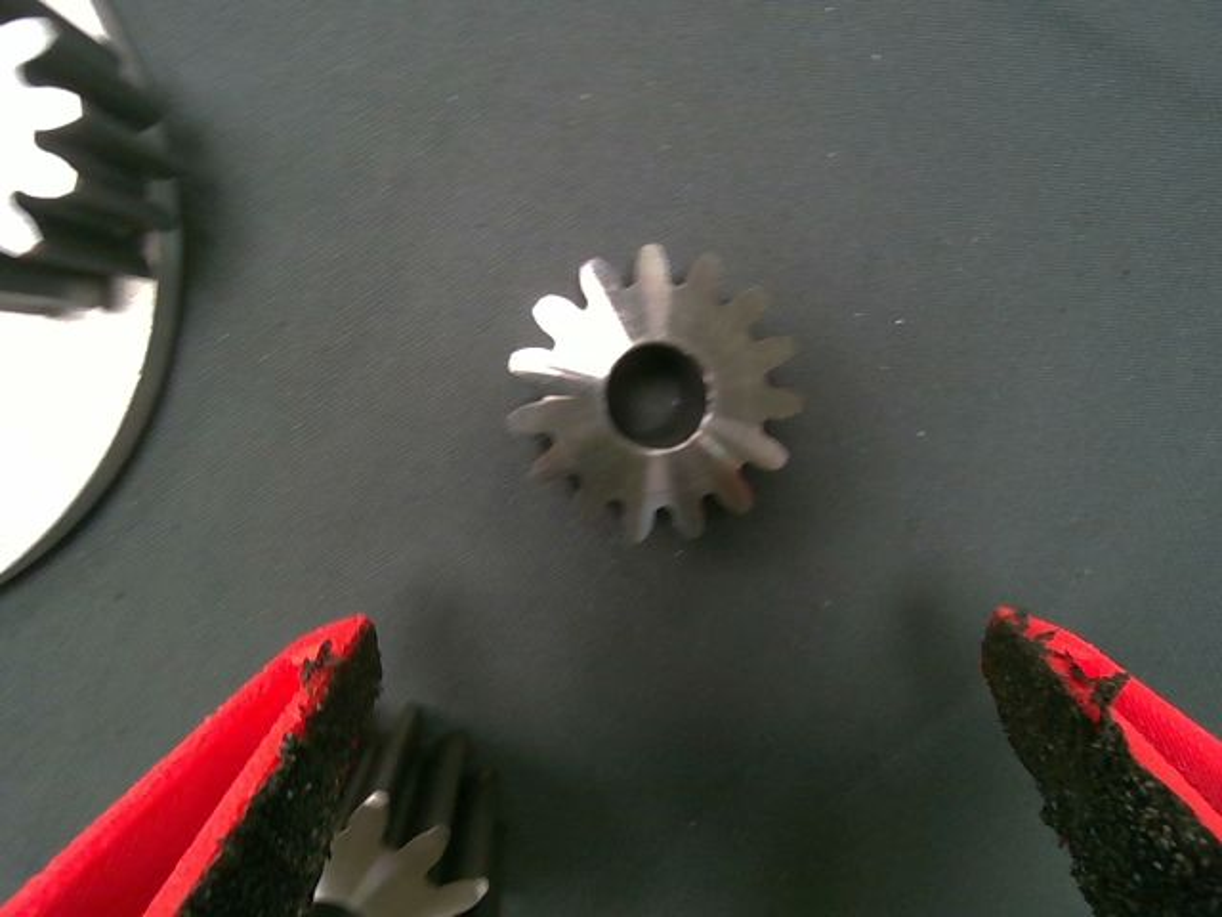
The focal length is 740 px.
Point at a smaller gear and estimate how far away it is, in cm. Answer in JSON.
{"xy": [655, 409], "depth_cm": 11.9}
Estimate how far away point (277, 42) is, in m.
0.12
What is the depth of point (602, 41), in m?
0.12
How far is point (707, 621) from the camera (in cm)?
13.4
